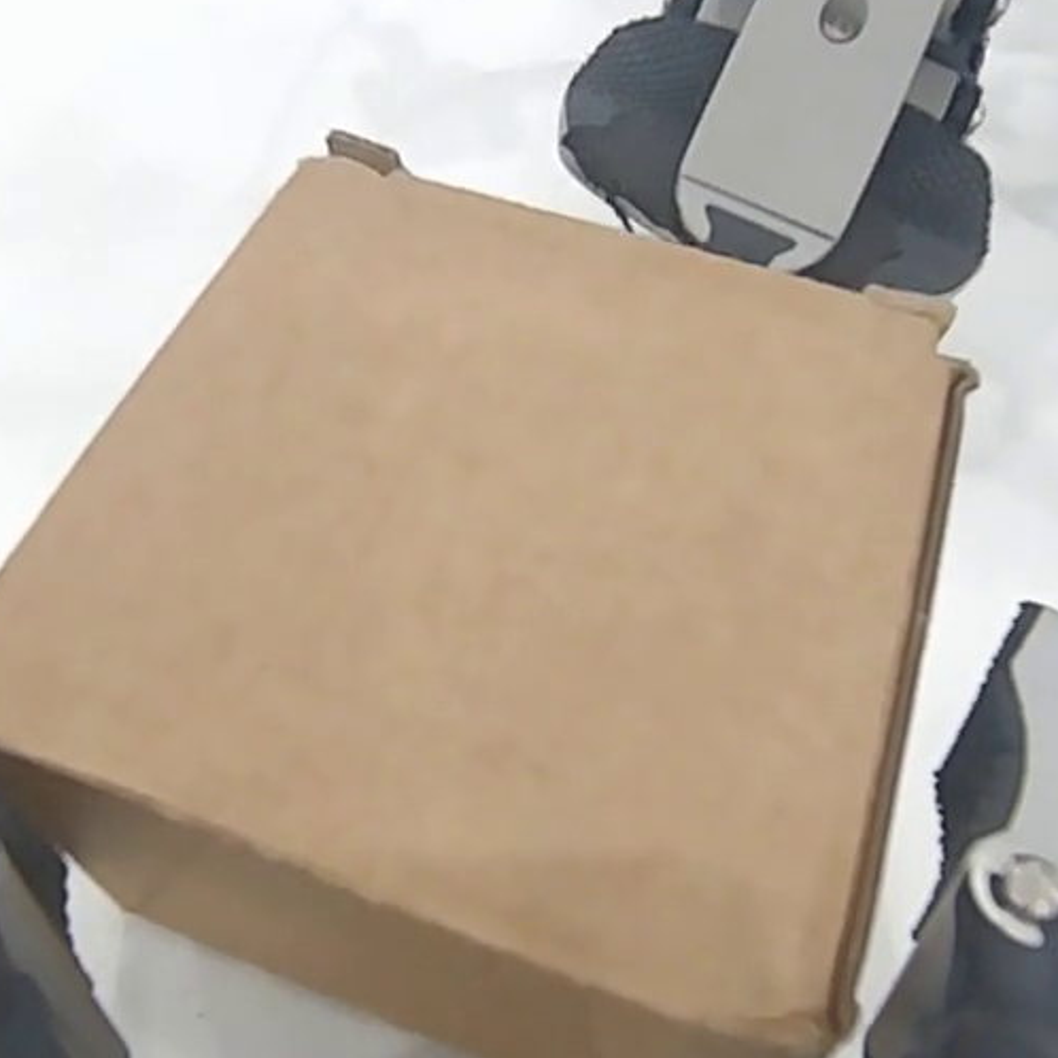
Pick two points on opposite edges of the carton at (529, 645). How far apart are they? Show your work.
True size ≈ 8.4 cm
Endpoints: (40, 513), (903, 747)
Size in the image = sqrt((903 - 40)^2 + (747 - 513)^2) = 894 px
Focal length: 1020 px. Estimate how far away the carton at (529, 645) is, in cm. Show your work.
Depth = focal length * true size / size in the image = 1020 * 8.4 / 894 = 9.6 cm
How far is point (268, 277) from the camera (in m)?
0.119
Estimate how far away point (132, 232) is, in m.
0.231
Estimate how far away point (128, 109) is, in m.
0.253
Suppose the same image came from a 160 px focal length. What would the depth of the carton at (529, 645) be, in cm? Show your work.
Depth = focal length * true size / size in the image = 160 * 8.4 / 894 = 1.5 cm
